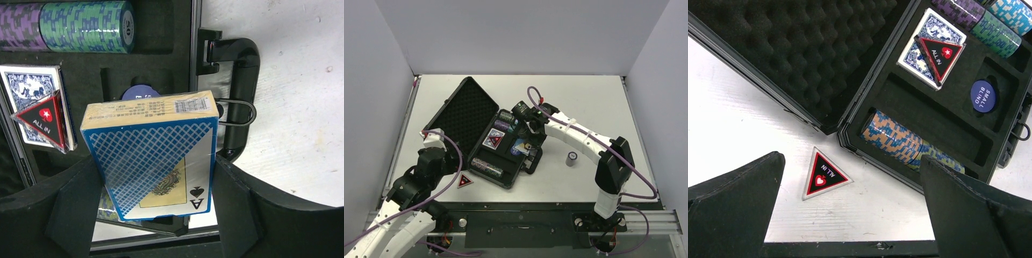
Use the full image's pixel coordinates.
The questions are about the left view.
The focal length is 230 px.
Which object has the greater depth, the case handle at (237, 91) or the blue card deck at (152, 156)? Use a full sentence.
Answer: Between the case handle at (237, 91) and the blue card deck at (152, 156), the object deeper in the scene is the case handle.
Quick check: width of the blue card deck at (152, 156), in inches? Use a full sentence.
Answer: From the image, the width of the blue card deck at (152, 156) is estimated at 2.5 inches.
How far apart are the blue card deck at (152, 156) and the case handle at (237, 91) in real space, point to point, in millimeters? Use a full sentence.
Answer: As the crow flies, the blue card deck at (152, 156) to the case handle at (237, 91) is 136 millimeters.
